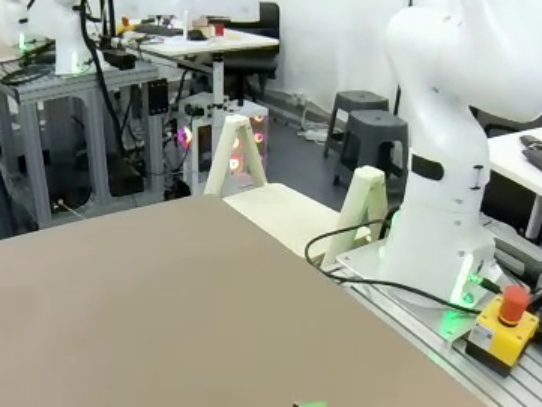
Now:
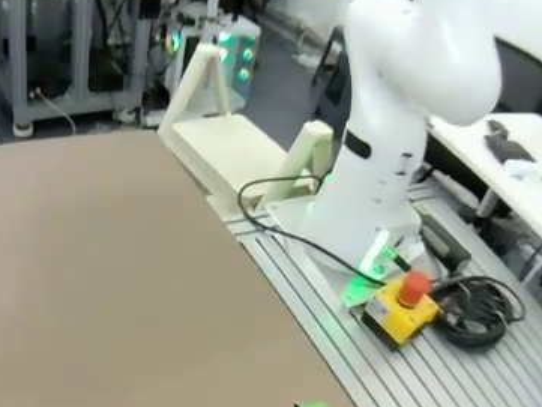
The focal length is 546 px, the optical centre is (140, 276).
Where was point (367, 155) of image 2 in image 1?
[438, 176]
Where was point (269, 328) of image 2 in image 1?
[400, 363]
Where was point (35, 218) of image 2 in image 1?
[111, 292]
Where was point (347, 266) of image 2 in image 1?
[438, 300]
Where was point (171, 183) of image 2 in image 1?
[249, 239]
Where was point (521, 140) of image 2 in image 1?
out of view
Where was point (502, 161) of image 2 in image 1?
out of view
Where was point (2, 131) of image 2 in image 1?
hidden
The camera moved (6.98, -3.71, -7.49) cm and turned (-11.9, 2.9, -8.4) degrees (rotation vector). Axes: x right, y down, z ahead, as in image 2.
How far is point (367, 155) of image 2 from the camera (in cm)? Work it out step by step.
Same point in image 1: (438, 176)
Lens distortion: too large to triangulate
Depth by eye ≈ 67.5 cm
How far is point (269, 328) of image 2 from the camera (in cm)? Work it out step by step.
Same point in image 1: (400, 363)
Lens distortion: too large to triangulate
Depth by eye ≈ 53.7 cm
